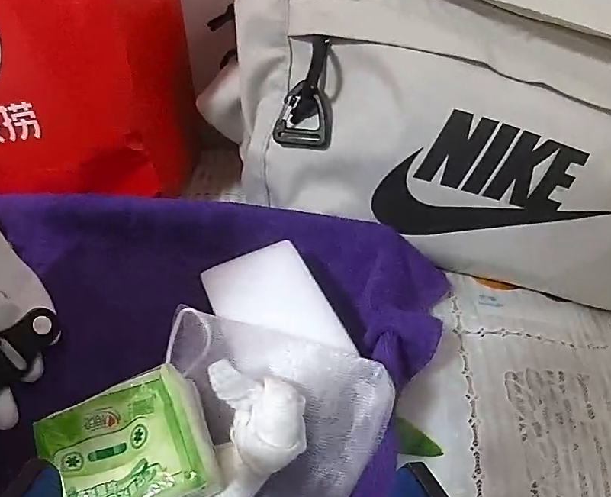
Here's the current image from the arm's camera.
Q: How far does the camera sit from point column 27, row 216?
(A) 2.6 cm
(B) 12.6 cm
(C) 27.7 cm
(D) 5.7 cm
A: (C) 27.7 cm
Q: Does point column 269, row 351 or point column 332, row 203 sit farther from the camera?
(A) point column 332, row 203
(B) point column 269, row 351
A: (A) point column 332, row 203
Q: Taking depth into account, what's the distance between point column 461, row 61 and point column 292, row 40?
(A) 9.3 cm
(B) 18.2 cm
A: (A) 9.3 cm
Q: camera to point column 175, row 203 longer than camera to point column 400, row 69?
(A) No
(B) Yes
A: (B) Yes
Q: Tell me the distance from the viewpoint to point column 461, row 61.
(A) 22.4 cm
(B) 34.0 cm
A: (A) 22.4 cm
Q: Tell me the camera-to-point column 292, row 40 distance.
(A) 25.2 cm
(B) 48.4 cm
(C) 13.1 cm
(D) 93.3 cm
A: (A) 25.2 cm
